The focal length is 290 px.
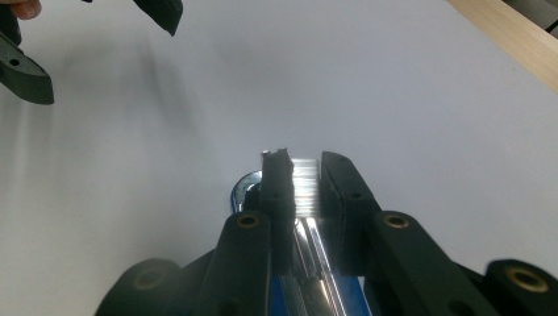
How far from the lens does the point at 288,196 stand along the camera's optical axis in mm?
78

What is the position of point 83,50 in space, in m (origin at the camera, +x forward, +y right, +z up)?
(0.264, -0.181, 0.101)

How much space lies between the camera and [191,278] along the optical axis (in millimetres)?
61

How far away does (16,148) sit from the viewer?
0.203 meters

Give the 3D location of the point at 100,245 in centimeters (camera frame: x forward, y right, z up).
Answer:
(16.5, -10.3, -5.0)

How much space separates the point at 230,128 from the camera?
21.2cm

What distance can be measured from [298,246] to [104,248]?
13.2cm

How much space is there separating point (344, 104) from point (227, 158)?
0.100 metres

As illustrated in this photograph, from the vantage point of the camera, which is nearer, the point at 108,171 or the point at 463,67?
the point at 108,171

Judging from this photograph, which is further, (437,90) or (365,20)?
(365,20)

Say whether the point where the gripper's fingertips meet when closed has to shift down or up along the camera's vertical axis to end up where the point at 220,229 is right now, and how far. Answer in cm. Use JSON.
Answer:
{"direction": "down", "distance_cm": 3.4}

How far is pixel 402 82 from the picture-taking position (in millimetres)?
237

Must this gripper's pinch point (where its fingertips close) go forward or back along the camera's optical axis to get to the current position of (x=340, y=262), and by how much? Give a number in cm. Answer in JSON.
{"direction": "back", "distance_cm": 3.4}

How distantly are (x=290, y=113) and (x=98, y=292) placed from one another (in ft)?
0.539

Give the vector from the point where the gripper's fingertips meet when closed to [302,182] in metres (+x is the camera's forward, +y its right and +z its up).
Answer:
(-0.016, -0.001, 0.000)

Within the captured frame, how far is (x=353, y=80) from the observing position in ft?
0.782

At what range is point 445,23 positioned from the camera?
0.282 m

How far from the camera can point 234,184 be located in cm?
18.6

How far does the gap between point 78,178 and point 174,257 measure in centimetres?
9.1

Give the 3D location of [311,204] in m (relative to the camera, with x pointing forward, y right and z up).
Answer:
(0.093, 0.011, -0.015)

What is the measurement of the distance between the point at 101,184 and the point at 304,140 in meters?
0.140

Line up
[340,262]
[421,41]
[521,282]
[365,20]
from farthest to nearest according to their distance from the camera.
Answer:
[365,20], [421,41], [340,262], [521,282]

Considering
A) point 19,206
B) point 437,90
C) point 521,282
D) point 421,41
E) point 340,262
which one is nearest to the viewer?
point 521,282

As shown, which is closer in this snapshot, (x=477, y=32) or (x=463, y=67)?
(x=463, y=67)

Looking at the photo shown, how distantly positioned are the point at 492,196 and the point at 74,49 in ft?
1.183

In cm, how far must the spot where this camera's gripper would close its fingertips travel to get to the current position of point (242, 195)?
6.6

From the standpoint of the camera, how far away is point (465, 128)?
0.209m
